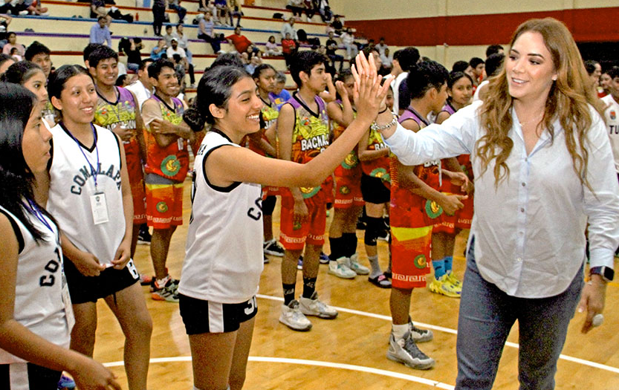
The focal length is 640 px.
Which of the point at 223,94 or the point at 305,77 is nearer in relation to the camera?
the point at 223,94

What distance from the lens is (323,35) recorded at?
853 inches

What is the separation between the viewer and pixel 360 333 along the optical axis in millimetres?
4707

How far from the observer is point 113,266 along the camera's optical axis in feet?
10.1

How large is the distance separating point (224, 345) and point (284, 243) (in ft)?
6.96

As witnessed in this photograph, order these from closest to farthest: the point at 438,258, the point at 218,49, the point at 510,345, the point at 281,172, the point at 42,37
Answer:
the point at 281,172 → the point at 510,345 → the point at 438,258 → the point at 42,37 → the point at 218,49

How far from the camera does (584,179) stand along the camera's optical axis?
235 cm

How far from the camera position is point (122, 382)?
3.85 m

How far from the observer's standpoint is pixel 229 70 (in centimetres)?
280

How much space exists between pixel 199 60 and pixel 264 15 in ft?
15.1

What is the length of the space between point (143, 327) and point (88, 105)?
3.75 ft

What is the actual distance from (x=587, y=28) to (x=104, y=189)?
17335 mm

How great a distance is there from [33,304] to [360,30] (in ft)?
72.6

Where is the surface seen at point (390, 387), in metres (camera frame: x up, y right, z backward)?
(-1.16, 0.49, -3.86)

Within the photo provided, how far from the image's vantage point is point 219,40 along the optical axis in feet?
58.6

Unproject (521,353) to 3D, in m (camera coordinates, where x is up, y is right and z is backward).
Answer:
(-0.64, 0.86, -2.59)

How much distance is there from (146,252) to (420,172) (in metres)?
3.48

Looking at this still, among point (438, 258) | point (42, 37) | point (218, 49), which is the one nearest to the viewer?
point (438, 258)

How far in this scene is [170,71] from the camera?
17.3 ft

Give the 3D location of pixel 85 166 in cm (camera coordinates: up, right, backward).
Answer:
(14, -108, -307)

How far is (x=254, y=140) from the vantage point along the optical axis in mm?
5691

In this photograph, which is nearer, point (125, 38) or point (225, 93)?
point (225, 93)

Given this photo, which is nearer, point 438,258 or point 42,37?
point 438,258
